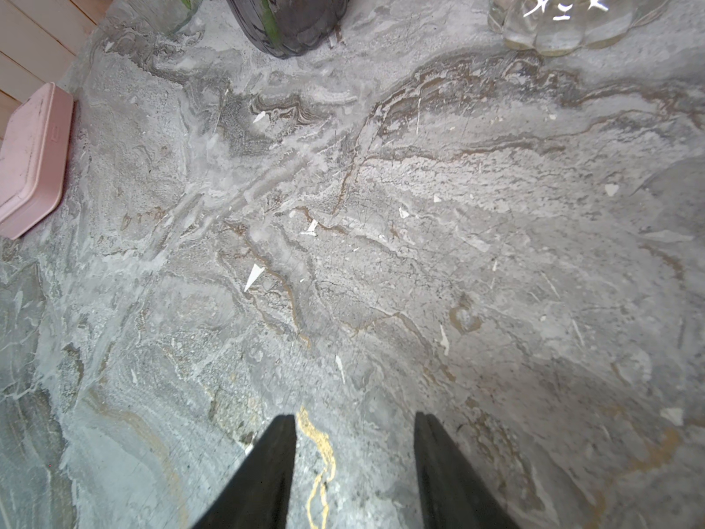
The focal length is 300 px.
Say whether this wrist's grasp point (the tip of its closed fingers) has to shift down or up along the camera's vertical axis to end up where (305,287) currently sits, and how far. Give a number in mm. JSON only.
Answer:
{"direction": "up", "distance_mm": 36}

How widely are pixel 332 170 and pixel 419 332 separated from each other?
115mm

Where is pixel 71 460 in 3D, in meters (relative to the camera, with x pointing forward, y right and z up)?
(0.213, -0.198, -0.129)

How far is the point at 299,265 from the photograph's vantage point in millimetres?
187

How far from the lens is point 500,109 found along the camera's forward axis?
0.542ft

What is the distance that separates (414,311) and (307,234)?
8.4 cm

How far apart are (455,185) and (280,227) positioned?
116 millimetres

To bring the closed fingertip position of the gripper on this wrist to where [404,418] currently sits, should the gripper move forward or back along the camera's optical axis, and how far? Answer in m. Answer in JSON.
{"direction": "forward", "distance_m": 0.042}

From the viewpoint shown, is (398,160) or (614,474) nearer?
(614,474)

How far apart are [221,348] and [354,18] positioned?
25.8 centimetres

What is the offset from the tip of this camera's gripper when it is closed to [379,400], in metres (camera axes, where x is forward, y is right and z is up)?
(0.049, 0.011, -0.012)

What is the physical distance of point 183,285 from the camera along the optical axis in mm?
222

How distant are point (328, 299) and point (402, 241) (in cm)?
5.3

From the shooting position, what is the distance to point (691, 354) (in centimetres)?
10.7

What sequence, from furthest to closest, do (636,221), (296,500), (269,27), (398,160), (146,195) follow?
(146,195) → (269,27) → (398,160) → (296,500) → (636,221)

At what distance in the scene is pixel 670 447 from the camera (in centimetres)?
10.3

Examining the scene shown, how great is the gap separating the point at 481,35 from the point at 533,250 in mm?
138

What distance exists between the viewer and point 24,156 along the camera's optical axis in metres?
0.351

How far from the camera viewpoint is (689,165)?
4.88 inches

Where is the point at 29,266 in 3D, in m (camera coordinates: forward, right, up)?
(0.327, -0.352, -0.002)

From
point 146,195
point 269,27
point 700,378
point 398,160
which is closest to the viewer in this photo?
point 700,378

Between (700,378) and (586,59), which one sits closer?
(700,378)

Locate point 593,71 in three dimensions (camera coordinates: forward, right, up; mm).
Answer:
(151, 126, 94)

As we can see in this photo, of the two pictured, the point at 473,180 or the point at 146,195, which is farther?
the point at 146,195

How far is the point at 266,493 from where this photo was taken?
68mm

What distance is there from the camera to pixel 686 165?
12.4 cm

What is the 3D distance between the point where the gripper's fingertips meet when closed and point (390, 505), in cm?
6.2
